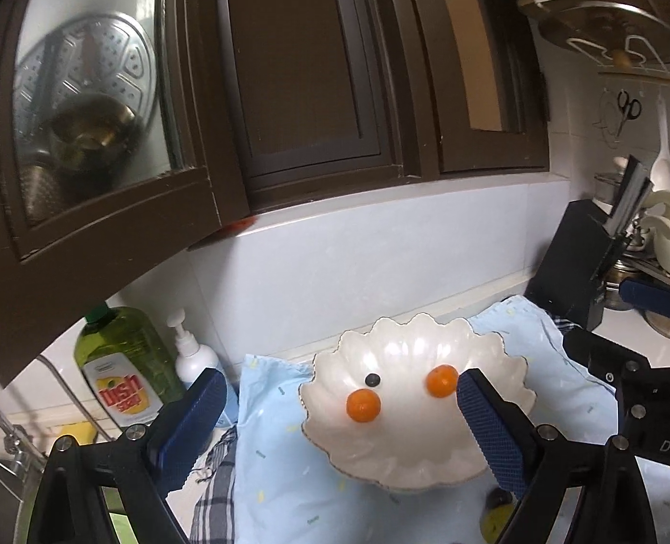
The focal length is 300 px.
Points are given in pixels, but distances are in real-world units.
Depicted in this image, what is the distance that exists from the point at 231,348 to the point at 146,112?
33.5cm

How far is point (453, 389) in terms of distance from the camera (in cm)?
34.5

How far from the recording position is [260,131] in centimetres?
45.2

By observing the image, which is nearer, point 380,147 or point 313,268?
point 313,268

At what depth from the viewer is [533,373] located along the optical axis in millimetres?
354

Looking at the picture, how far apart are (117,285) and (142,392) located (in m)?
0.15

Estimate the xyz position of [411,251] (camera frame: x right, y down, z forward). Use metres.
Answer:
(0.116, -0.032, 0.435)

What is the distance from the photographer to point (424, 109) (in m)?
0.43

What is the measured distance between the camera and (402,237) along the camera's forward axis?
0.42 m

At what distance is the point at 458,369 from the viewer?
0.38 m

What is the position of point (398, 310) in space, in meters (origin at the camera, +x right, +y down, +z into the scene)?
(0.103, 0.062, 0.468)

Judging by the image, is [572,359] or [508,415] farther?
[572,359]

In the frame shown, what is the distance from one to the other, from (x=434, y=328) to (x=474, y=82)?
1.543 feet

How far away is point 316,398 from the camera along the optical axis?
34.5 cm

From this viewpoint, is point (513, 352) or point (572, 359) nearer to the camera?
point (572, 359)

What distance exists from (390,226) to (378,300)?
4.54 inches

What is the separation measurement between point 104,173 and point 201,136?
0.378ft

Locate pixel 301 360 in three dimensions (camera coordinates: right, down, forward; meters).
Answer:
(-0.051, 0.133, 0.432)

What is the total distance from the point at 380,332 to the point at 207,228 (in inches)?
11.38

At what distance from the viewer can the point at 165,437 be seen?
6.4 cm

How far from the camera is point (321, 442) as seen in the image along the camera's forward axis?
0.28 metres

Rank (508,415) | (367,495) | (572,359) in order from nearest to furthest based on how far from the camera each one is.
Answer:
(508,415) → (572,359) → (367,495)

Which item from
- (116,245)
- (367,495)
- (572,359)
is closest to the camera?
(572,359)
